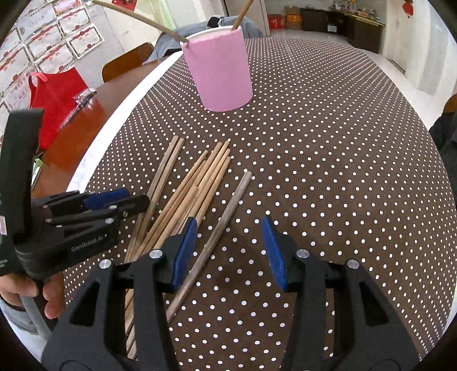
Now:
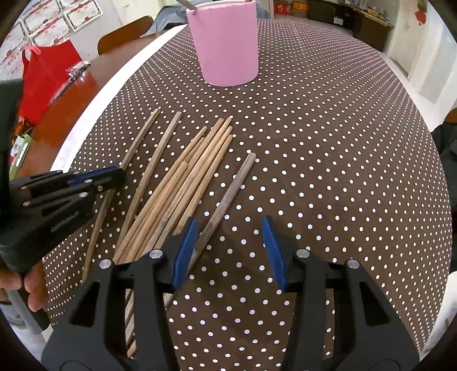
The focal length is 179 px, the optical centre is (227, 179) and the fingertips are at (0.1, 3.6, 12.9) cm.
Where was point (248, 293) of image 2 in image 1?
[249, 297]
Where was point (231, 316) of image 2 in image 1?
[234, 319]
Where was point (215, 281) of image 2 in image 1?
[219, 286]
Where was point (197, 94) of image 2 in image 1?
[198, 120]
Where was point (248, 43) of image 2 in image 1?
[239, 70]
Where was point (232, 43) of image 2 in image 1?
[223, 71]
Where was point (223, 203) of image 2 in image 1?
[224, 217]
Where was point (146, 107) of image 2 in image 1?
[153, 135]
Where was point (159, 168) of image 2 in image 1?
[167, 190]
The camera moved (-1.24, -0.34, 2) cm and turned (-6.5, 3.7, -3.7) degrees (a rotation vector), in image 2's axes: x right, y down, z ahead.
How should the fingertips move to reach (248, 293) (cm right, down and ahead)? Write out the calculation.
Same point in image 1: (249, 297)
Lens distortion: too large to triangulate
Estimated depth ≈ 11.8 cm
Right of the camera ≈ 1.7 cm
Down from the camera ≈ 9.0 cm
From the fingertips = (right, down, depth) - fingertips = (1.7, 9.0, 11.8) - (0.1, 3.6, 12.9) = (1.6, 5.4, -1.1) cm
Between the fingers? no
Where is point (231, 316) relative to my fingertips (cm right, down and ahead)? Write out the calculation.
Same point in image 1: (234, 319)
Lens distortion: large, but it mostly cancels out here
Corrected for the turn = (234, 319) rotated by (6.5, -3.7, 3.7) degrees = (215, 289)
Shift in y = 289 - 316 = -27 px
Pixels from centre = 289 - 179 = 110 px
Depth = (focal length * move down - pixels from centre * move ahead) / shift = (179 * (-0.34) - 110 * 2) / (-27) = (-60.86 - 220) / (-27) = -280.86 / (-27) = 10.4 cm
Right of the camera ≈ 0.3 cm
Down from the camera ≈ 10.4 cm
From the fingertips = (right, down, depth) - fingertips = (0.3, 10.4, 10.4) - (0.1, 3.6, 12.9) = (0.2, 6.8, -2.5) cm
Between the fingers? no
